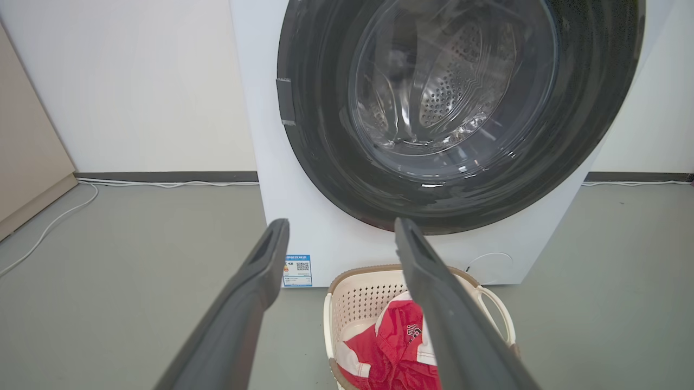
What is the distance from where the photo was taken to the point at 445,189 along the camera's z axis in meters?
0.469

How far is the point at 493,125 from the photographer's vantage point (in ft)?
1.502

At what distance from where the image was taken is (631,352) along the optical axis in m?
0.508

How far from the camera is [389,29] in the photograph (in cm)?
36.8

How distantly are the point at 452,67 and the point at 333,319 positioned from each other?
47.6 centimetres

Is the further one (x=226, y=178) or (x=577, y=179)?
(x=226, y=178)

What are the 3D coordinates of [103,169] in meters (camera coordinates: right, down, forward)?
(-0.996, -0.063, 1.055)

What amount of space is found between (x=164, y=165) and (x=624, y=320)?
5.025 ft

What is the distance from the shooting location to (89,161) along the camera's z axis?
1.031 metres

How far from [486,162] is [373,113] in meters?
0.216

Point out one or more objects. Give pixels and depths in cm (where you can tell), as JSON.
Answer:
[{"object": "beige cabinet", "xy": [27, 162]}, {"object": "basket", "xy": [352, 295], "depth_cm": 53.7}]

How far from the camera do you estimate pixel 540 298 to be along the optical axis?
2.054 ft

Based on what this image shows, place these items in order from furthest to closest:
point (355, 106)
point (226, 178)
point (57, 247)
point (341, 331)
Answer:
point (226, 178) > point (57, 247) > point (341, 331) > point (355, 106)

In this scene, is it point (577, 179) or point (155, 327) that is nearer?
point (577, 179)

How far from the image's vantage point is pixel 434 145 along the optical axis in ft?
1.590

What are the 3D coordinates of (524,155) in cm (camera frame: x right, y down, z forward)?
(29.6, -4.8, 43.0)

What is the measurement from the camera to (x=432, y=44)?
39.8 centimetres

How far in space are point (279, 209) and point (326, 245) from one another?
0.417ft
